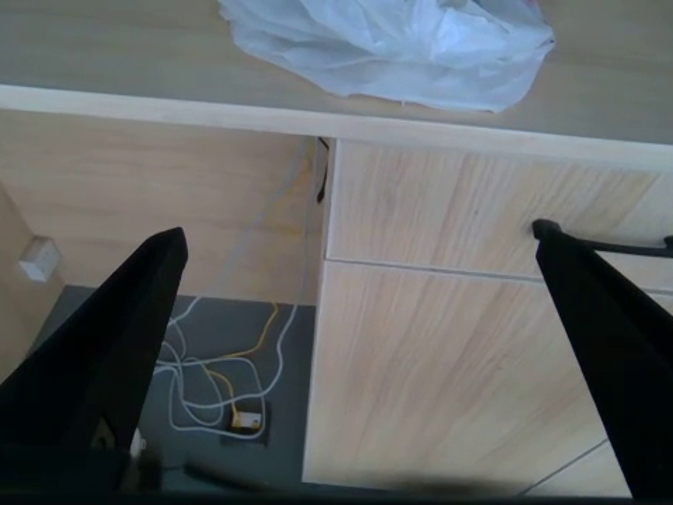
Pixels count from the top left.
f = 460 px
What's the camera's distance to the surface at column 168, row 178? Use cm. Use a full sentence.
The distance from the camera to the surface at column 168, row 178 is 93.7 centimetres.

For the surface at column 44, row 201 and the surface at column 464, row 251, whose distance to the camera is larger? Use a full sentence.
Of the surface at column 44, row 201 and the surface at column 464, row 251, the one with the larger depth is the surface at column 44, row 201.

How distant is the surface at column 44, row 201 from the drawers at column 473, row 211? Use cm. Use a full sentence.
The direct distance between the drawers at column 473, row 211 and the surface at column 44, row 201 works out to 99.7 centimetres.

What's the camera depth reading for the drawers at column 473, row 211? Use cm. Use a full sentence.
The distance from the camera to the drawers at column 473, row 211 is 33.9 centimetres.

